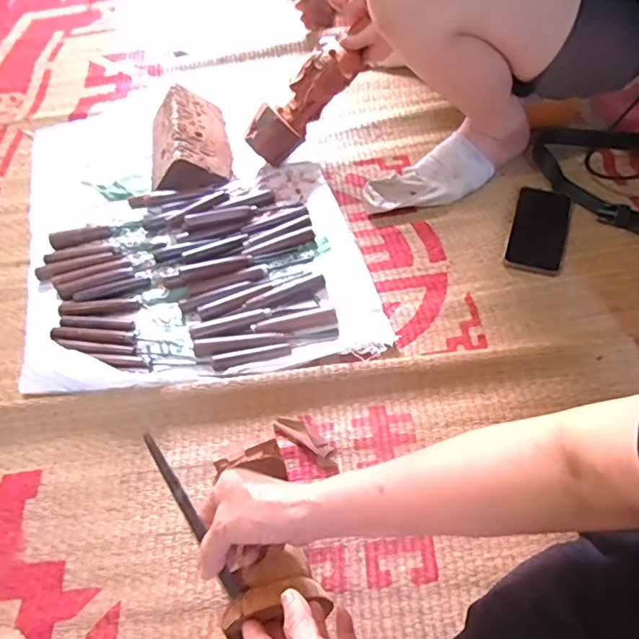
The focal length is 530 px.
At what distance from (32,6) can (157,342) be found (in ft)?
3.41

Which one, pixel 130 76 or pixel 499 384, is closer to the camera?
pixel 499 384

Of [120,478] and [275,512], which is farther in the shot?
[120,478]

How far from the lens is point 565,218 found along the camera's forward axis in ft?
2.51

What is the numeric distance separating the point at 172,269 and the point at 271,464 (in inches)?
13.91

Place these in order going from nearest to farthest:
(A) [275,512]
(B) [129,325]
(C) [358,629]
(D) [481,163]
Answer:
(A) [275,512], (C) [358,629], (B) [129,325], (D) [481,163]

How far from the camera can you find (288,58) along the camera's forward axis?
3.402ft

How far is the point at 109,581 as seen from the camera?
556 mm

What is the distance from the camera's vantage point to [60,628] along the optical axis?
530 mm

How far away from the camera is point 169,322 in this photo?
0.72 metres

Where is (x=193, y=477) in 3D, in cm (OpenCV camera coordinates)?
(-14.5, 18.2, 61.1)

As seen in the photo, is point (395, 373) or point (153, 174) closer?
point (395, 373)

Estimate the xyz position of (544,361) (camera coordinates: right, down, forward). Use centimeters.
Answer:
(27.0, 5.1, 63.8)

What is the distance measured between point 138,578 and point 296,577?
0.650 ft

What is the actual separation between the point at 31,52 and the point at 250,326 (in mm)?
887

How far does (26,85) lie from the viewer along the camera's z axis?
1069 millimetres

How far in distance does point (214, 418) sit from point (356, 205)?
39.2 centimetres

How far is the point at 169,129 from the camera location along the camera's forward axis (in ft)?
2.82

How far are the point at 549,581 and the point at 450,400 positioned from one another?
26.1 centimetres

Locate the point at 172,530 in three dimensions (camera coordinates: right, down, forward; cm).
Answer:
(-16.2, 23.1, 58.1)

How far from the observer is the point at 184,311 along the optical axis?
72.4 cm

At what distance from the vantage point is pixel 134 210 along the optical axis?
0.84 metres

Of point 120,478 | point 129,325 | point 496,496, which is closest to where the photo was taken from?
point 496,496
